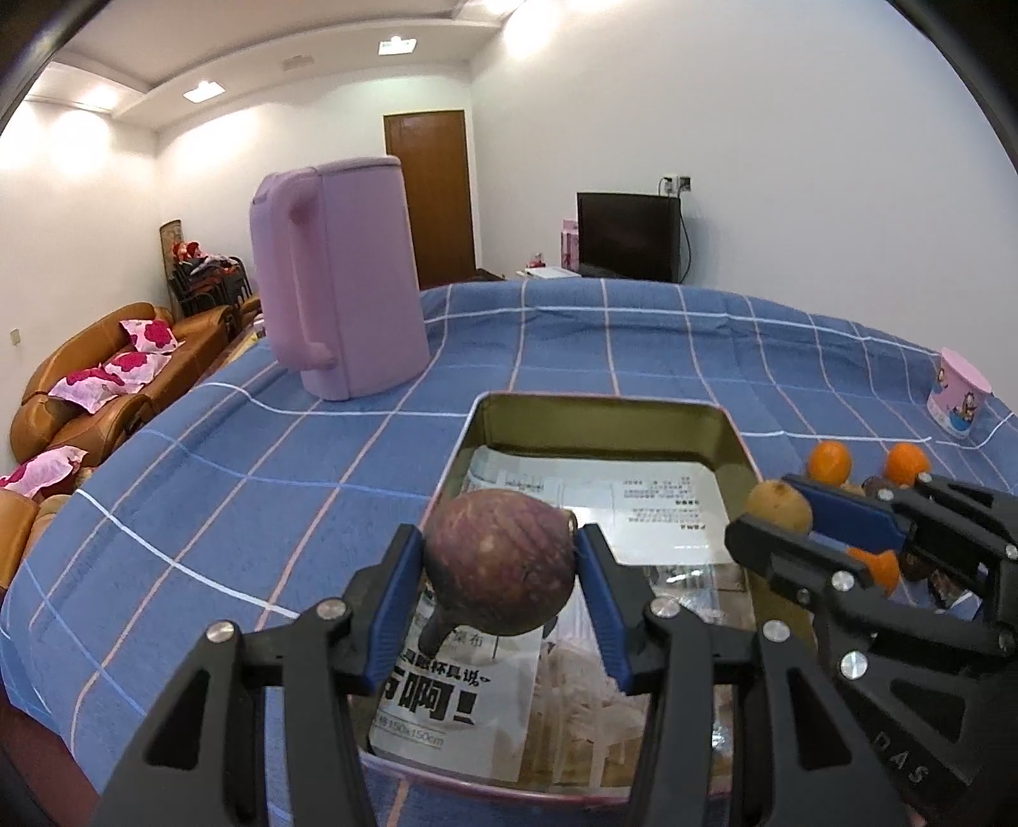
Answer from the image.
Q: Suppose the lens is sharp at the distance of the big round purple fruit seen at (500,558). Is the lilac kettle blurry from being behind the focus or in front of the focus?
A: behind the focus
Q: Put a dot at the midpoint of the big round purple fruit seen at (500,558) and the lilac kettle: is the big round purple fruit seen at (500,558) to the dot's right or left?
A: right
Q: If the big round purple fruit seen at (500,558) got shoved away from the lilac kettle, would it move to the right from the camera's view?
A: yes
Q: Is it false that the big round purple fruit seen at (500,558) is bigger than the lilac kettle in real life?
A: yes
